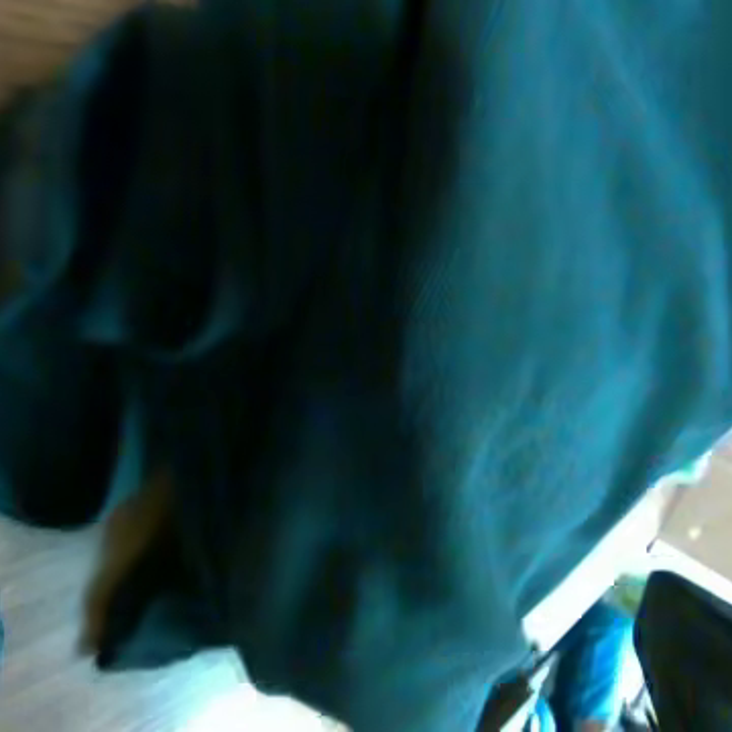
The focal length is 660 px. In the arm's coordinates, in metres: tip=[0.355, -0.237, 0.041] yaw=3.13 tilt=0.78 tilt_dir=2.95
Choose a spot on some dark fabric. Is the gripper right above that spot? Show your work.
Dark fabric: pixel (391, 261)
Spot straight below the gripper: (132, 436)
Gap right in the picture ≈ 0.029 m
Gap up in the picture ≈ 0.040 m
Picture right, in the arm's axes = (cos(yaw), sin(yaw)) = (cos(3.13), sin(3.13)) = (-1.000, 0.012)
Picture up, in the arm's axes = (-sin(yaw), cos(yaw)) = (-0.012, -1.000)
Move = gap right × picture right + gap up × picture up = 0.029 × (-1.000, 0.012) + 0.040 × (-0.012, -1.000) = (-0.029, -0.040) m
Target = tip + move = (0.355, -0.237) + (-0.029, -0.040) = (0.326, -0.277) m
Distance to move = √((-0.029)² + (-0.040)²) = 0.049 m
Lined up (within 0.02 m)? 0.049 ≥ 0.02, so no
